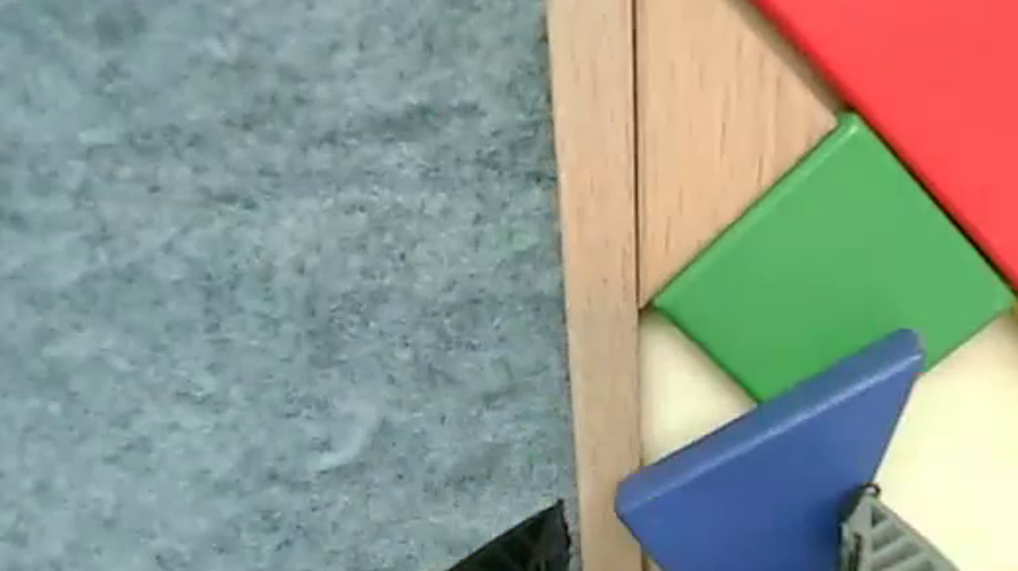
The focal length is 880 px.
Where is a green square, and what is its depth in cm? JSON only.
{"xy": [843, 258], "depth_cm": 11.5}
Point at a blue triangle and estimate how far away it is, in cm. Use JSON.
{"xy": [740, 511], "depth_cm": 12.5}
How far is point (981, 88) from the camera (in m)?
0.106
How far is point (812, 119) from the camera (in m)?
0.109
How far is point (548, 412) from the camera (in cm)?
13.9
